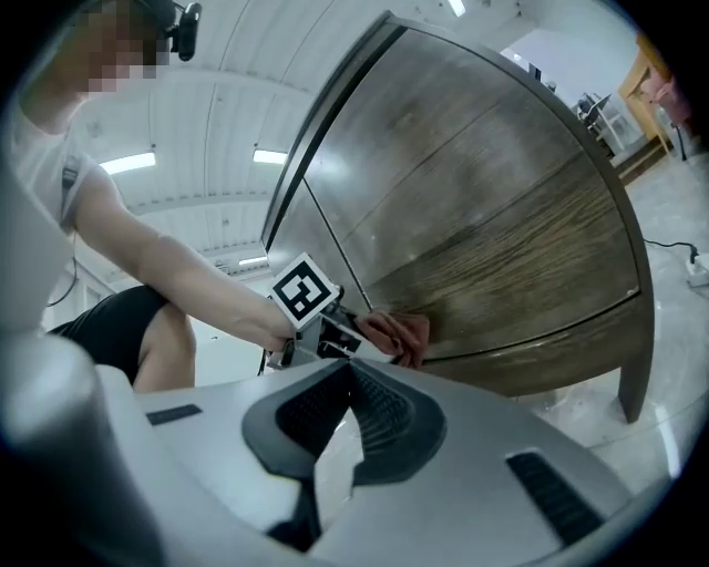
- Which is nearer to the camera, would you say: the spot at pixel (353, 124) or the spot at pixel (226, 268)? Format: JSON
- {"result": "spot at pixel (353, 124)"}
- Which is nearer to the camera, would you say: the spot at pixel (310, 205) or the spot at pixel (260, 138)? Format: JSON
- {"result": "spot at pixel (310, 205)"}
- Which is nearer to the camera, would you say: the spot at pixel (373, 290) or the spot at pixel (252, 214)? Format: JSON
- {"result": "spot at pixel (373, 290)"}
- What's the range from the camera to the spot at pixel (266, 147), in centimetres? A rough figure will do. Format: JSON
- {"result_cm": 195}
